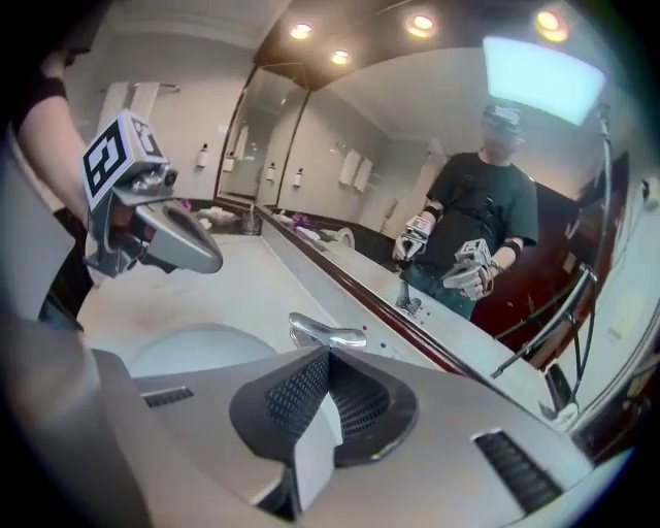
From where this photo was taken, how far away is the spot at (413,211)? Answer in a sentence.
In camera coordinates, the spot at (413,211) has a depth of 163.7 cm.
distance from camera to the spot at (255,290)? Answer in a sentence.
The range from the camera to the spot at (255,290) is 40.9 cm.
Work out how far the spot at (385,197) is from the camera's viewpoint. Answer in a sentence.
Along the camera's viewing axis, the spot at (385,197) is 169.9 cm out.
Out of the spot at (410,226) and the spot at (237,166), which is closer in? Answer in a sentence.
Between the spot at (410,226) and the spot at (237,166), the lens is nearest to the spot at (410,226).
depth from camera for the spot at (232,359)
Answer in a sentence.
Along the camera's viewing axis, the spot at (232,359) is 22.0 cm out.
